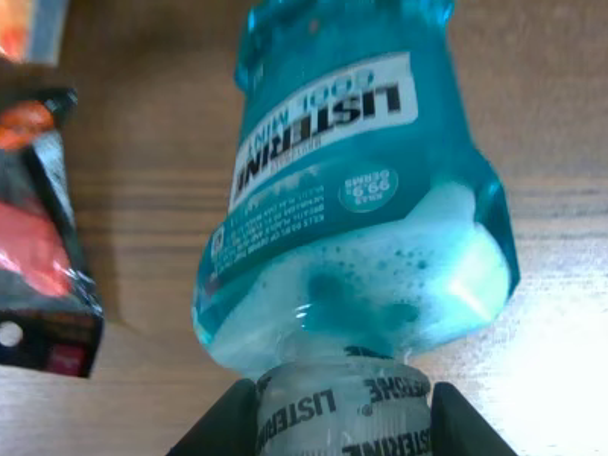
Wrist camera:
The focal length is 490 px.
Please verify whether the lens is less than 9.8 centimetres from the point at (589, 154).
nope
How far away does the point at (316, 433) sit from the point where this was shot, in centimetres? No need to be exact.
The distance between the lens and the point at (316, 433) is 8 centimetres.
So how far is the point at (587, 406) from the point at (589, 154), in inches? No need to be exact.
As the crow flies, the point at (587, 406) to the point at (589, 154) is 5 inches.
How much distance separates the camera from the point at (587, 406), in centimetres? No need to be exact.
Relative to the camera, the point at (587, 406) sits at a depth of 24 centimetres.
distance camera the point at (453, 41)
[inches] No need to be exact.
The estimated depth of the point at (453, 41) from the camera is 8 inches.
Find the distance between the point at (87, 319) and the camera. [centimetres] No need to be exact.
From the lens, the point at (87, 319) is about 23 centimetres away.
